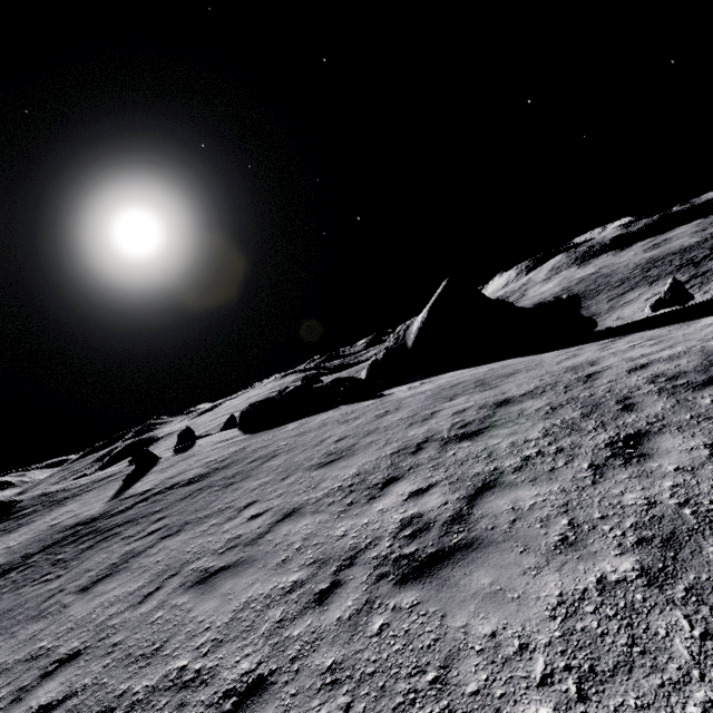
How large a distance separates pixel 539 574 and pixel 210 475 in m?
13.5

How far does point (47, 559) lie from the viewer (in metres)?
11.7

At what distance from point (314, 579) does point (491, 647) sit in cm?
265

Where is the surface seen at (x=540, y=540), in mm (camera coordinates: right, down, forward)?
(2054, 2054, 3971)

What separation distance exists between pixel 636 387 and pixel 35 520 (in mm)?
27936

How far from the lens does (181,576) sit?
6699mm

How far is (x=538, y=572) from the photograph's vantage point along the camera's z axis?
3.58m

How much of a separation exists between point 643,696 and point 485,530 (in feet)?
7.27

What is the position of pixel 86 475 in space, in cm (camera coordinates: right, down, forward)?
(-4173, 1833, 5506)

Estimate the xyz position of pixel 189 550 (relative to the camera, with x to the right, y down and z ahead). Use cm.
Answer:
(-361, 421, 773)

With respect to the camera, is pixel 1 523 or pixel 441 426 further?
pixel 1 523

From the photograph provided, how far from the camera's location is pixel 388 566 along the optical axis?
4.59 meters

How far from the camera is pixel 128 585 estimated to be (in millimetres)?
7262

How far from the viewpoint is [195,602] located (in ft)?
18.5

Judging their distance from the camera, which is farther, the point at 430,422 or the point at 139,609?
the point at 430,422

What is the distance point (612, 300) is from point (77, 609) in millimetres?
58955

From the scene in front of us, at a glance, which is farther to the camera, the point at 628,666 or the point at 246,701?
the point at 246,701

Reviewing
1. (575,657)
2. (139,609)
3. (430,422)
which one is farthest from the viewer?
(430,422)

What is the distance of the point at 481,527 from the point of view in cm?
460

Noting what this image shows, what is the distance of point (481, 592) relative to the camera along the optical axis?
3.62 meters

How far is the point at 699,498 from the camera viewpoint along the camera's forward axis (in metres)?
3.67

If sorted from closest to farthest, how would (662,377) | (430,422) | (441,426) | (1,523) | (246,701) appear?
(246,701) < (662,377) < (441,426) < (430,422) < (1,523)

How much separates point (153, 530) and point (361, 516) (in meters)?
7.47
